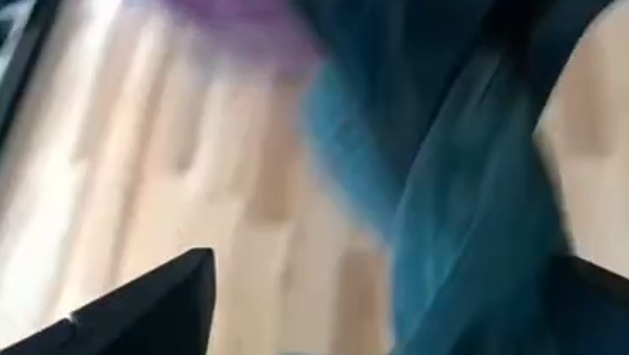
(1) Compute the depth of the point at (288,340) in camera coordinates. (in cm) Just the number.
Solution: 42.1
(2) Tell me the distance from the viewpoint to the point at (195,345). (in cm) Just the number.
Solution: 9.4
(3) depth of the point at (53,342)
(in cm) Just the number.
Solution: 6.8
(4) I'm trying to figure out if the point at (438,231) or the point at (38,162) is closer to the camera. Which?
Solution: point at (438,231)
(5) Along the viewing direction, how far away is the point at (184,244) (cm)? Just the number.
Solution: 46.9
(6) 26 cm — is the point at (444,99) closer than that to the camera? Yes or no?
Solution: yes
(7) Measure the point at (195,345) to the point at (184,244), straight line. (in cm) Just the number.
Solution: 38.6
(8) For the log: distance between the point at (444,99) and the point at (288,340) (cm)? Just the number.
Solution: 34.6
